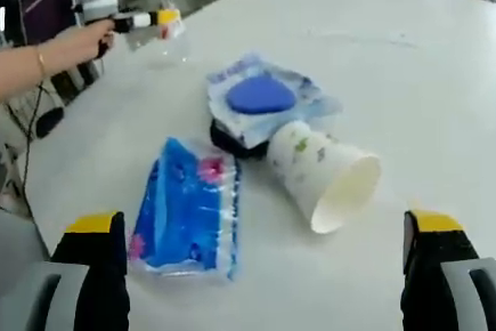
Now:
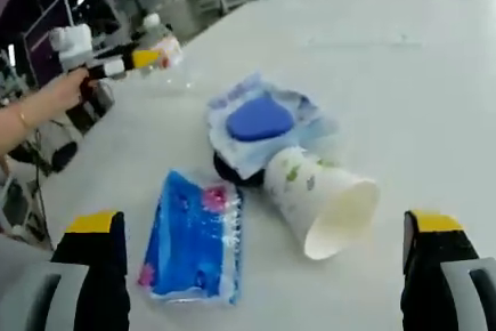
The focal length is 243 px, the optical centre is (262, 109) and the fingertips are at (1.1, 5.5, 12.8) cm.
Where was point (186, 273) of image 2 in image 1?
[181, 245]
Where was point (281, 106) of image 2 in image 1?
[282, 85]
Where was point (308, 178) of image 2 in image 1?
[318, 150]
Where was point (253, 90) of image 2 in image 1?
[253, 68]
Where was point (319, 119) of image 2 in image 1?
[321, 99]
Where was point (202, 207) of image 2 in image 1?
[198, 177]
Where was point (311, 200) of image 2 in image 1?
[321, 170]
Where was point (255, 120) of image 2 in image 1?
[257, 95]
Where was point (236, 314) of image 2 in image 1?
[233, 289]
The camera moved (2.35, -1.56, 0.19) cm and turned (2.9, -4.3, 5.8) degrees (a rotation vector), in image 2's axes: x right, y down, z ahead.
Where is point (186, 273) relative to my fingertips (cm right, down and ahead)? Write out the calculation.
Same point in image 1: (181, 245)
Lens distortion: too large to triangulate
Depth ≈ 16.6 cm
Right of the camera ≈ -6.5 cm
Down from the camera ≈ 14.1 cm
Offset = (right, down, depth) - fingertips = (-6.5, 14.1, 16.6) - (1.1, 5.5, 12.8) = (-7.6, 8.6, 3.8) cm
Would closing now pinch that exact spot? no
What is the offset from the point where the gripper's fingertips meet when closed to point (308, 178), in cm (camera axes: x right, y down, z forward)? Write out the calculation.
Same point in image 1: (318, 150)
Lens distortion: small
With the camera's turn undone = (318, 150) rotated by (-2.9, 4.3, -5.8) degrees = (343, 157)
Shift in x = 343 - 308 = 35 px
Pixels from centre = 343 - 262 = 81 px
Depth = (focal length · move right - pixels from centre · move ahead) / shift = (243 · 2.35 - 81 · 0.19) / 35 = (571.05 - 15.39) / 35 = 555.66 / 35 = 15.9 cm
Right of the camera ≈ 3.2 cm
Down from the camera ≈ 4.7 cm
Offset = (right, down, depth) - fingertips = (3.2, 4.7, 15.9) - (1.1, 5.5, 12.8) = (2.1, -0.8, 3.1) cm
Would closing now pinch that exact spot? no
